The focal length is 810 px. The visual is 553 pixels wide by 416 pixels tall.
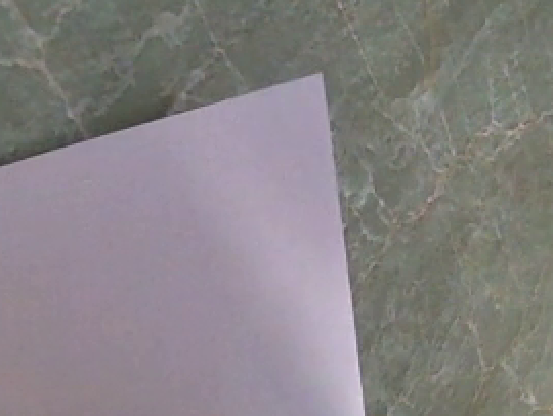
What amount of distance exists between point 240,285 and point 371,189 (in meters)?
0.030

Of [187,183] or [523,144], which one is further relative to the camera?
[523,144]

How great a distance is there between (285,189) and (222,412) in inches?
1.23

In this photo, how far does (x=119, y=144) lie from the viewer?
0.298 feet

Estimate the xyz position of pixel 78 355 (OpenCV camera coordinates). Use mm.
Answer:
(-22, 16, 87)

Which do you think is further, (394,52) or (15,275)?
(394,52)

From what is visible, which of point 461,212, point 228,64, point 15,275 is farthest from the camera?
point 461,212

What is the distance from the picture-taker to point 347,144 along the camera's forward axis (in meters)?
0.120

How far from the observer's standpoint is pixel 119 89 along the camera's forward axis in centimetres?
9.1

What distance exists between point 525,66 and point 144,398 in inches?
3.97

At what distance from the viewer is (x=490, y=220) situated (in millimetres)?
152

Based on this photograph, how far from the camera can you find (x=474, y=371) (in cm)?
15.0

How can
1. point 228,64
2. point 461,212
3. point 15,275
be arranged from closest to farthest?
point 15,275, point 228,64, point 461,212

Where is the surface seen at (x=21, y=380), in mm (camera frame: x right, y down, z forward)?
(-27, 18, 82)

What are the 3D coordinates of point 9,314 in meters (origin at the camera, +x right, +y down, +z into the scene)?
(-0.028, 0.011, 0.081)

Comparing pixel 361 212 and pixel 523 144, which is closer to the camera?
pixel 361 212

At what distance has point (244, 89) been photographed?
105 mm

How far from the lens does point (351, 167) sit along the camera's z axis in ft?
0.398

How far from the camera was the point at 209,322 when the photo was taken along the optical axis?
3.99 inches

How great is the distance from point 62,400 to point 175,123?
0.114 ft

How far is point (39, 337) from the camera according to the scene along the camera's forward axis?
8.3 cm

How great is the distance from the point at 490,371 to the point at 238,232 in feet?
0.239

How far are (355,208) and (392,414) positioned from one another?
0.117 feet
